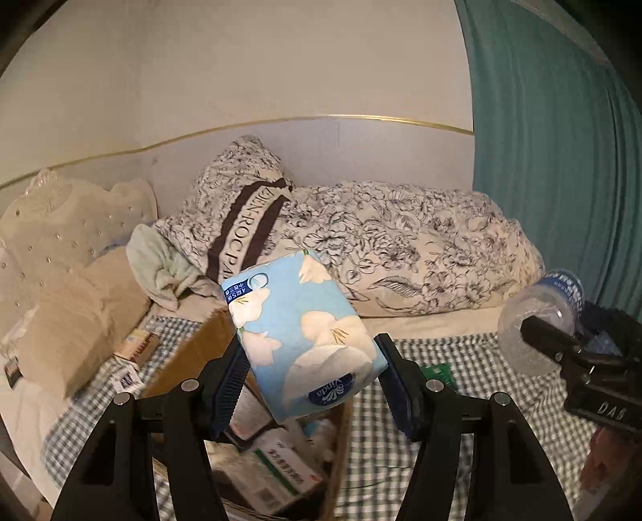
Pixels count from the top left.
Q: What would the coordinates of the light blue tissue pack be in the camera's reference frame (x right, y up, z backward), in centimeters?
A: [0.0, -2.9, -9.2]
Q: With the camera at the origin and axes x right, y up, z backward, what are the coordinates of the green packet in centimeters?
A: [24.1, -18.0, -39.1]
